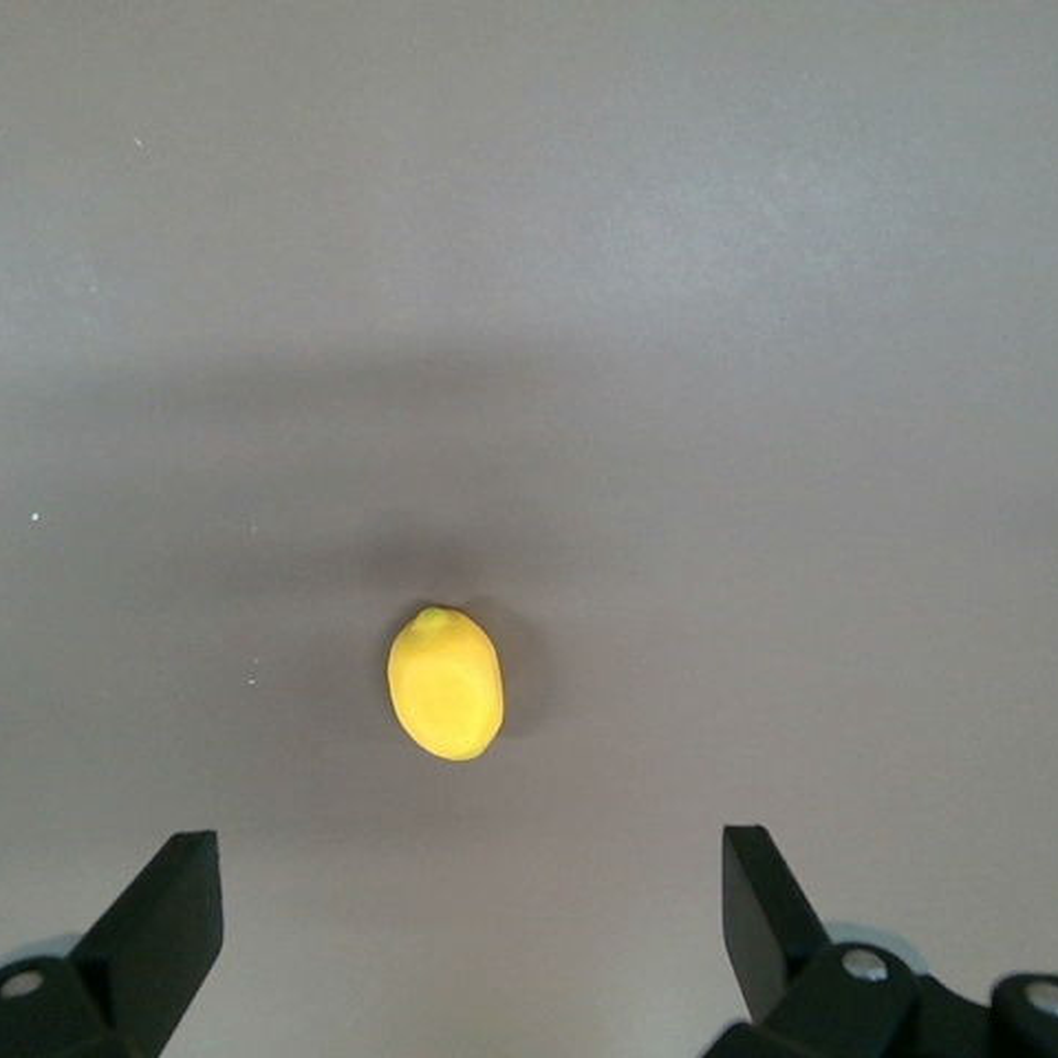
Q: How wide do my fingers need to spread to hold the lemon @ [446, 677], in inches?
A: approximately 2.4 in
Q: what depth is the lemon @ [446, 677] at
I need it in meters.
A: approximately 0.457 m
